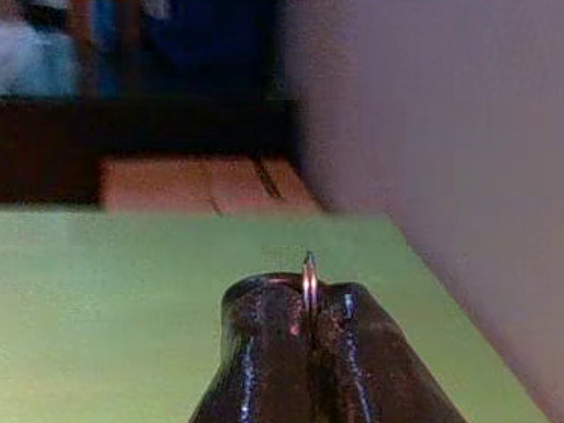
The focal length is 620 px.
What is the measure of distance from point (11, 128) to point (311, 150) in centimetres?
44.4

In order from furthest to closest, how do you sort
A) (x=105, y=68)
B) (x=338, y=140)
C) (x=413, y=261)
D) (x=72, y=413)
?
1. (x=105, y=68)
2. (x=338, y=140)
3. (x=413, y=261)
4. (x=72, y=413)

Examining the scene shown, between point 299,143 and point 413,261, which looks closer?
point 413,261

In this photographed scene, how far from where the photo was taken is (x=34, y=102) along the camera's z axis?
88.2 centimetres

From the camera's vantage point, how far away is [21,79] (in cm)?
95.0

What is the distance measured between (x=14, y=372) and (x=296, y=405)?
0.38m

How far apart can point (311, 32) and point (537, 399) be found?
639 mm

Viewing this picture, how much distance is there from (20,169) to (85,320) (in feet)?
1.85

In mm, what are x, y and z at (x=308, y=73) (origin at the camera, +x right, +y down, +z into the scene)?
(39, -204, 932)

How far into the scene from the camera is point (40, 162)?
92.1 cm

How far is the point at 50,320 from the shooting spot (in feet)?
1.42

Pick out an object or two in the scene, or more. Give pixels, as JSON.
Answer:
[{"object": "thin metal key ring", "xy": [307, 275]}]

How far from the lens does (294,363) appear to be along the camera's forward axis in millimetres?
70

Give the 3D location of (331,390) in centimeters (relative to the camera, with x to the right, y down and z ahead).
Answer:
(0.6, 2.1, 7.0)

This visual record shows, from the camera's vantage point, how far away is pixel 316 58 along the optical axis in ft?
2.94

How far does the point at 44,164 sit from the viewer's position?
0.92 meters

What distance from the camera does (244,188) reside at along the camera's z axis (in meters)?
0.88

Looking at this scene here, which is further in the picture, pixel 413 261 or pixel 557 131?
pixel 413 261
